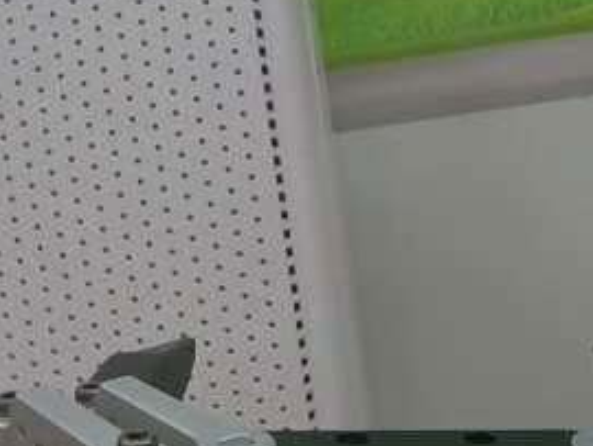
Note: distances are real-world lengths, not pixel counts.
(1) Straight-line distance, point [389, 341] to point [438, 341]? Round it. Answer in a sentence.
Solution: The segment joining point [389, 341] and point [438, 341] has a length of 6 cm.
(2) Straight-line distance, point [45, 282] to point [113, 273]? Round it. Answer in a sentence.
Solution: The segment joining point [45, 282] and point [113, 273] has a length of 5 cm.
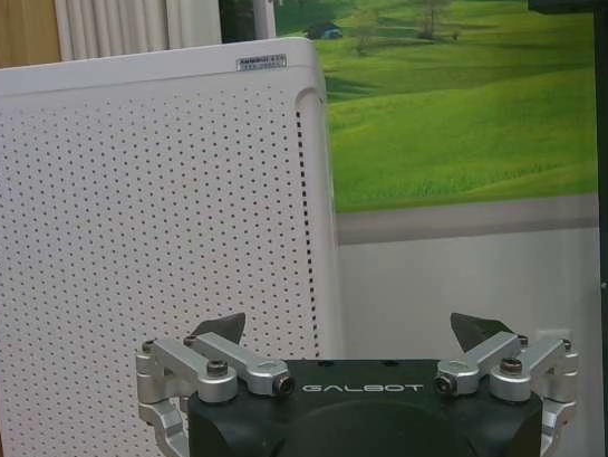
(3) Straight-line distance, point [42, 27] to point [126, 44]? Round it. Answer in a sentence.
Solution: The segment joining point [42, 27] and point [126, 44] has a length of 17 cm.
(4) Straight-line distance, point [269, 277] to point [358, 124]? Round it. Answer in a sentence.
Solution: The segment joining point [269, 277] and point [358, 124] has a length of 60 cm.
